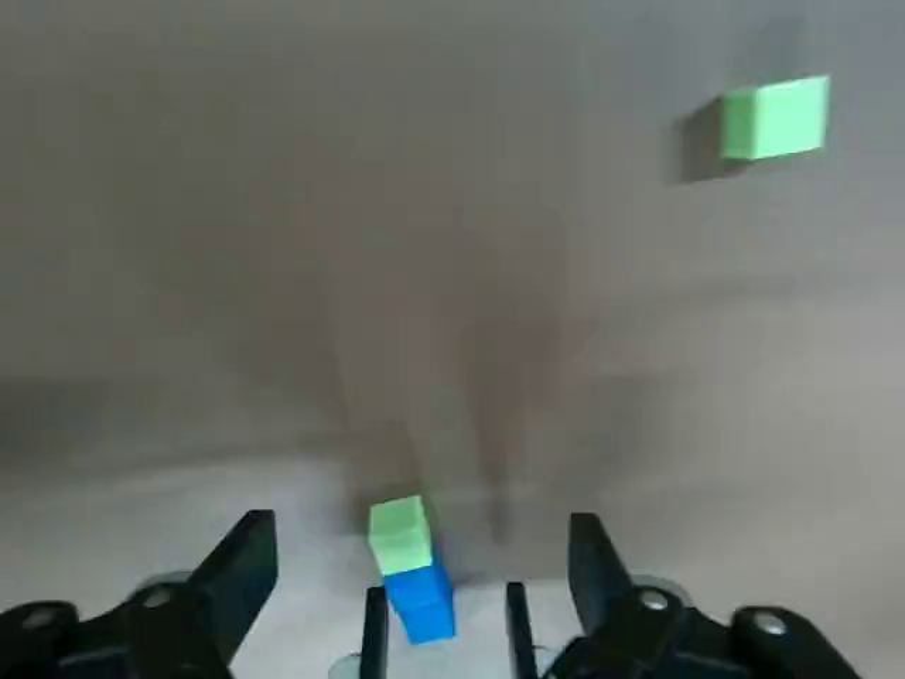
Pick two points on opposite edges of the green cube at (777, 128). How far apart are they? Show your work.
Physical size ~ 2.1 cm
Edge pixels: (771, 84), (781, 154)
Size in the image = sqrt((781 - 771)**2 + (154 - 84)**2) = 71 px
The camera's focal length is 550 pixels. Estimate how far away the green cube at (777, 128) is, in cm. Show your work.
Distance = focal length * physical size / size in the image = 550 * 2.1 / 71 = 16.3 cm
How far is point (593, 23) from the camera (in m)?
0.16
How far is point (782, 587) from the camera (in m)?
0.25
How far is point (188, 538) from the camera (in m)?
0.22
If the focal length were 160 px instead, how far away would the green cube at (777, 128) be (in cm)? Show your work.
Distance = focal length * physical size / size in the image = 160 * 2.1 / 71 = 4.7 cm
